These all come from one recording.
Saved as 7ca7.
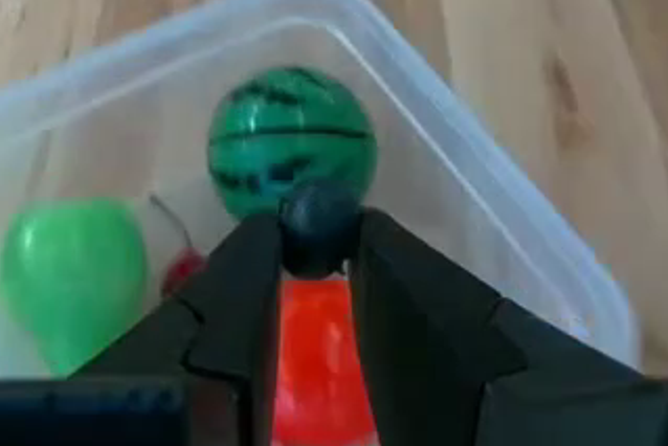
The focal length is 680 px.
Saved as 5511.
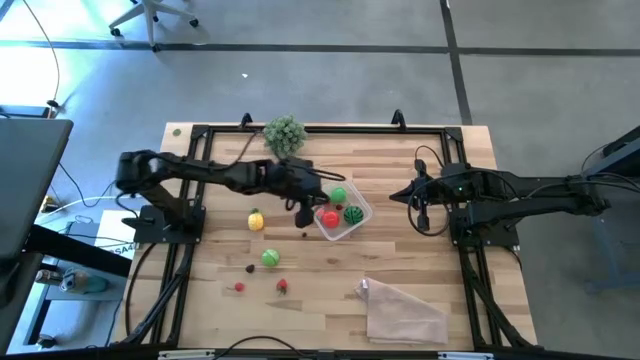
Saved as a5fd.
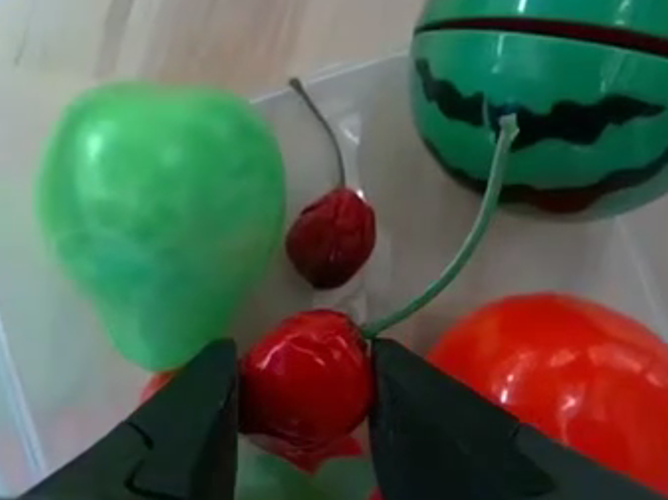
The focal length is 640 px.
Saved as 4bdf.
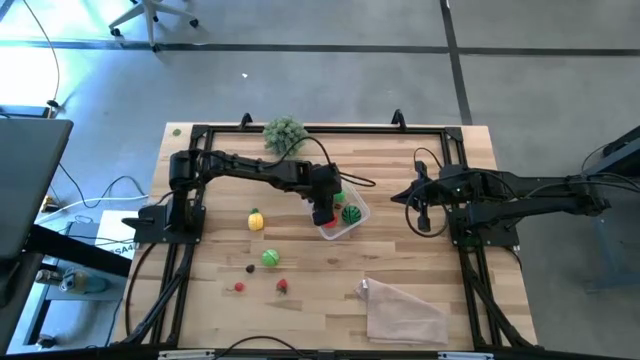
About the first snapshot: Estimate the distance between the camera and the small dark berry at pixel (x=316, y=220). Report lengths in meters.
approx. 0.101 metres
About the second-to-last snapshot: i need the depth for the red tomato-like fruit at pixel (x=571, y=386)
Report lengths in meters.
approx. 0.107 metres
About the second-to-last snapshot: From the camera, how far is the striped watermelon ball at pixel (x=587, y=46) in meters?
approx. 0.097 metres
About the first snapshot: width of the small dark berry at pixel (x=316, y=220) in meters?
approx. 0.011 metres
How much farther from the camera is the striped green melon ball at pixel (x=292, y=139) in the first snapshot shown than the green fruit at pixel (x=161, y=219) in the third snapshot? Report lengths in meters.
0.109 metres
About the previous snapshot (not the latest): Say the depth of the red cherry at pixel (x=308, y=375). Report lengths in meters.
approx. 0.096 metres
